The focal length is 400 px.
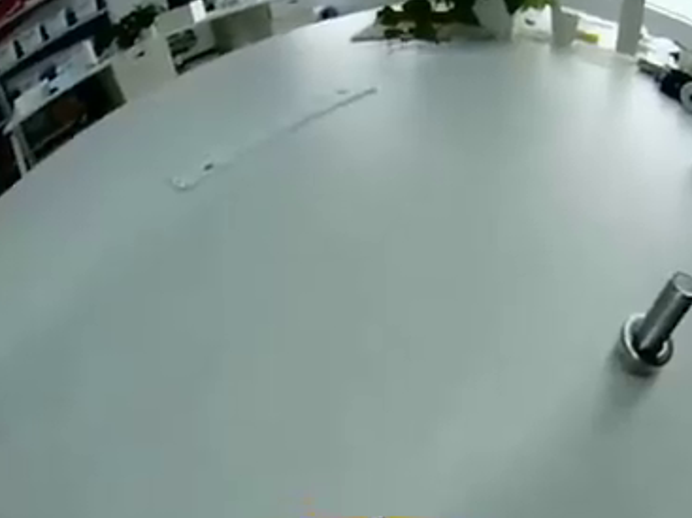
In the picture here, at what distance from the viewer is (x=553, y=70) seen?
59.0 centimetres

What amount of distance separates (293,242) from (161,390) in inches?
5.83

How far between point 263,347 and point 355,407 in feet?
0.241

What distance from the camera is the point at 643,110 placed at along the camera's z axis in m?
0.472

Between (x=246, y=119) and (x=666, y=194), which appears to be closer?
(x=666, y=194)

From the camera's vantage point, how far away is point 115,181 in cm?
48.0

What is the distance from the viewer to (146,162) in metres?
0.494

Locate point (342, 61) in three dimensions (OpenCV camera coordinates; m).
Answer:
(-0.012, -0.372, 0.679)

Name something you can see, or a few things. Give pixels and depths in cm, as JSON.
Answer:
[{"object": "steel stud", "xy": [657, 319], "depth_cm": 16.4}, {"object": "white worktop", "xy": [308, 298], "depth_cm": 26.5}]

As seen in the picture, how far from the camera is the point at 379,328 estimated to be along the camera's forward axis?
239 millimetres

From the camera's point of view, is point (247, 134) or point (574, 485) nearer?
point (574, 485)

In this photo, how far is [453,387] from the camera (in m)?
0.203

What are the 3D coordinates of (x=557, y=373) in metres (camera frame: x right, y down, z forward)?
(0.121, 0.061, 0.198)

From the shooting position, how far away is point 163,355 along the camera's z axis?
25.1 cm

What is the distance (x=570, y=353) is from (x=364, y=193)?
212 millimetres

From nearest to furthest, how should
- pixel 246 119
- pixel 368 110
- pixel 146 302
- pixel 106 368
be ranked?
pixel 106 368, pixel 146 302, pixel 368 110, pixel 246 119

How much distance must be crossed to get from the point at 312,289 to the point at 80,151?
68.6 centimetres

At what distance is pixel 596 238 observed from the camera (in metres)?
0.272
